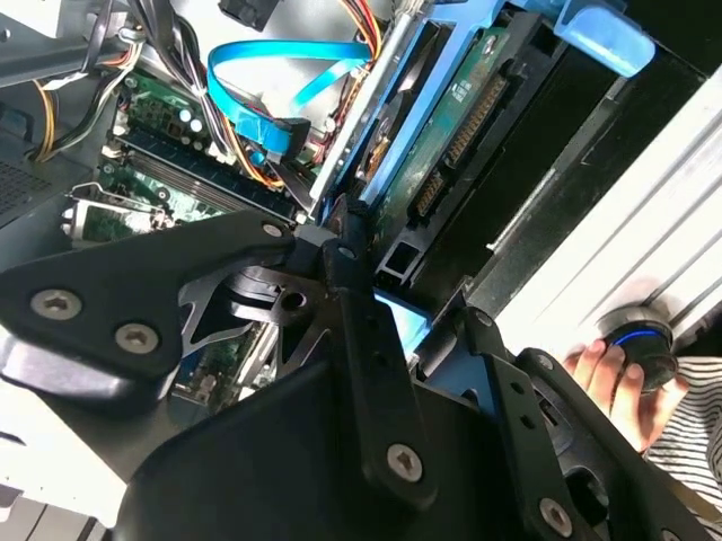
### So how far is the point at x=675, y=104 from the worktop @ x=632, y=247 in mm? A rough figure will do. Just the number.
262

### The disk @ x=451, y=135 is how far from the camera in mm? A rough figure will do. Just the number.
113

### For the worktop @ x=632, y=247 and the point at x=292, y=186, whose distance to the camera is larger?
worktop @ x=632, y=247

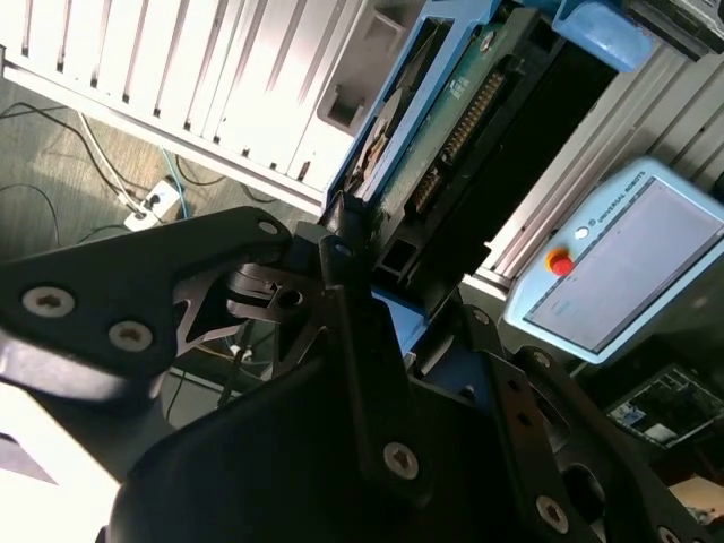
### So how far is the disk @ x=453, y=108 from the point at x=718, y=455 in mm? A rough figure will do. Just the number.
2666

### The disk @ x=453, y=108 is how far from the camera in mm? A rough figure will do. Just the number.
111

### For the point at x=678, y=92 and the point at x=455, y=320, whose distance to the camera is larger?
point at x=678, y=92

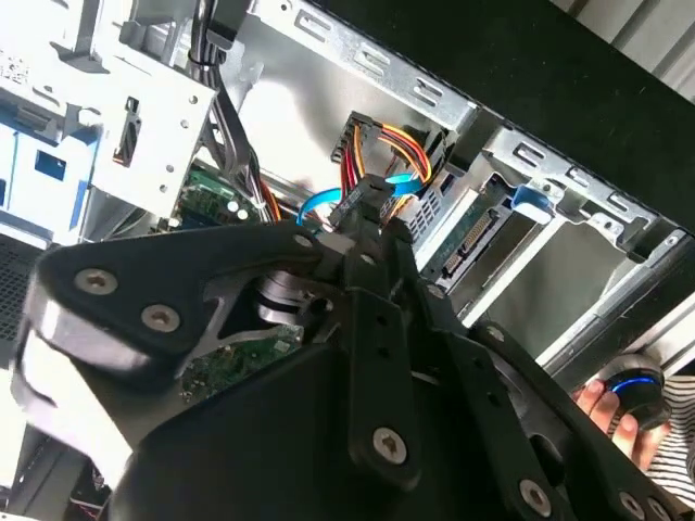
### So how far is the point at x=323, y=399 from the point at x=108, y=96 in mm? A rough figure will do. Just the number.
146

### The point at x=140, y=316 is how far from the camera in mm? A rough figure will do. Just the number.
69

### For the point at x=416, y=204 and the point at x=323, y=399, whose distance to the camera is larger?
point at x=416, y=204

